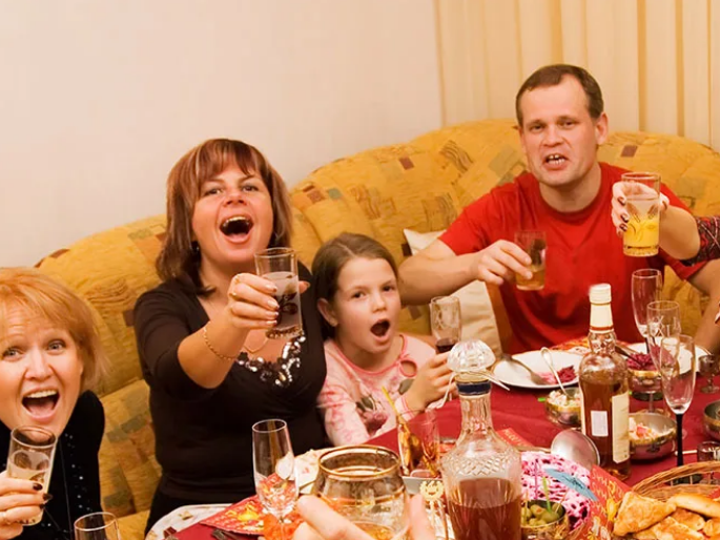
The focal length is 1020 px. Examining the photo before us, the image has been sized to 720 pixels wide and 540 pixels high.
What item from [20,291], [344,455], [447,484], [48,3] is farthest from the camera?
[48,3]

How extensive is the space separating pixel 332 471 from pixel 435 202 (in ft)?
9.17

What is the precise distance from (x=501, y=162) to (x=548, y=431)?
194cm

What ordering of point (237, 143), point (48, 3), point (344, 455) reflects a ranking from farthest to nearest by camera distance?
1. point (48, 3)
2. point (237, 143)
3. point (344, 455)

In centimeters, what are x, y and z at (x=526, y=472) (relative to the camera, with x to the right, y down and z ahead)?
(27, 33, 164)

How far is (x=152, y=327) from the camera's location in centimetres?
240

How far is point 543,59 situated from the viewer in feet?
13.2

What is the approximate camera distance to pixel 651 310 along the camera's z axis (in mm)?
1991

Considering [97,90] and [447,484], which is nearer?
[447,484]

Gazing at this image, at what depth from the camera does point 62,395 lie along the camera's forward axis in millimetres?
2047

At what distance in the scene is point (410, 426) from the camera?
6.48ft

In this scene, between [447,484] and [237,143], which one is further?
[237,143]

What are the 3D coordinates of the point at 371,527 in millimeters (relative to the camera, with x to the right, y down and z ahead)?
(12, 275, 1085)

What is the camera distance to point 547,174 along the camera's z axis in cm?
303

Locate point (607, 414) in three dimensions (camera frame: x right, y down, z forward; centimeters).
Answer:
(43, 25, 177)

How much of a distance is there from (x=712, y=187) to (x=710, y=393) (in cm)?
145

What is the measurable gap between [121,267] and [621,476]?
1639 millimetres

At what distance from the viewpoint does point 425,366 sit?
222 centimetres

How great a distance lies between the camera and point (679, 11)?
3619 mm

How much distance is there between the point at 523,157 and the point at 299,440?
1712 millimetres

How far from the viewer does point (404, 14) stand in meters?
4.17

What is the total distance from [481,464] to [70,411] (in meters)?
1.04

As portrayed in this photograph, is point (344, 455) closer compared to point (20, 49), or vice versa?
point (344, 455)
